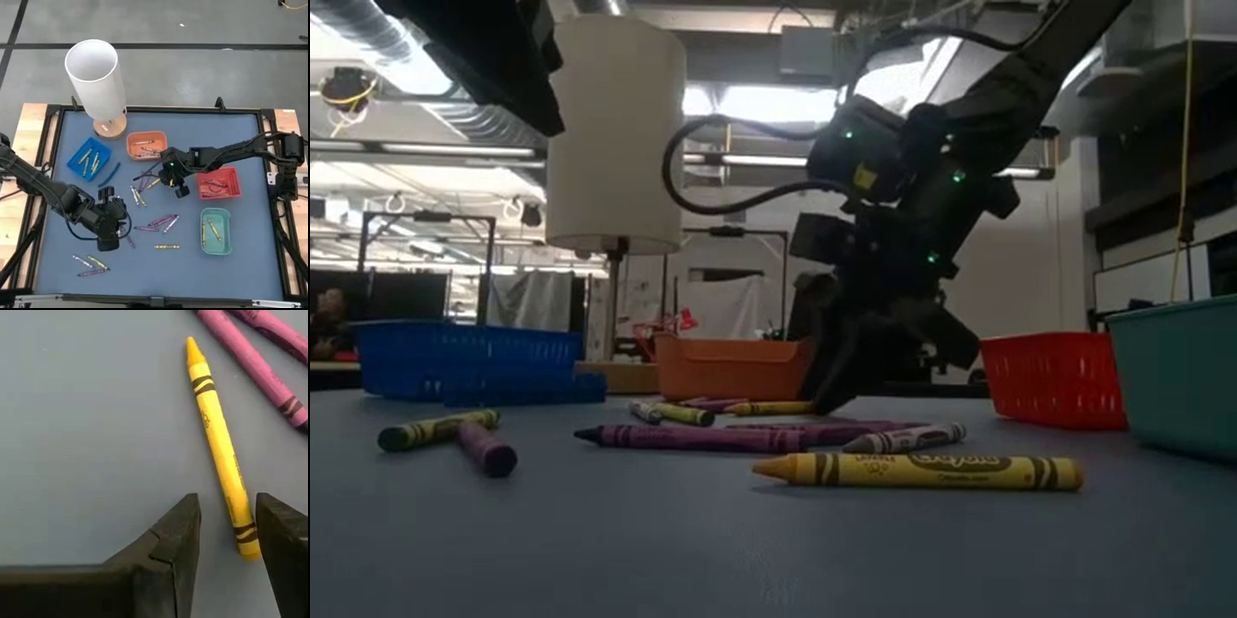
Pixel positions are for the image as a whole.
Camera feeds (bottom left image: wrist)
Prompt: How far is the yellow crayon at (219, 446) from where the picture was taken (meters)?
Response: 0.109 meters.

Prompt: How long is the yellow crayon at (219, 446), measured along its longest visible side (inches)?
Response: 3.6 inches.

